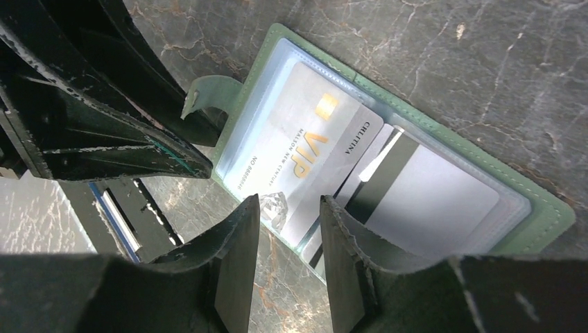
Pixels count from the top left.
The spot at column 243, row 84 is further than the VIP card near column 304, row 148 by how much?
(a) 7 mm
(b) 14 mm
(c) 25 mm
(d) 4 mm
c
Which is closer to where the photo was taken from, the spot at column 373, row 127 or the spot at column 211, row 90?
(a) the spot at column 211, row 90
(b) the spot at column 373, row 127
b
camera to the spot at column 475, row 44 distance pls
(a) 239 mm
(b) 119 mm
b
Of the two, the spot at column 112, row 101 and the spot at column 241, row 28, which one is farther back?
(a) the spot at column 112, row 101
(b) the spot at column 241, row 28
b
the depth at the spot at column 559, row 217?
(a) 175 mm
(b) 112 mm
b
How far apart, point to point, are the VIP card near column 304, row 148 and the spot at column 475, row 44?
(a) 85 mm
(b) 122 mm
a
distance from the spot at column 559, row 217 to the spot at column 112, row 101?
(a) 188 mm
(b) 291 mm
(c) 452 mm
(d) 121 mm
a
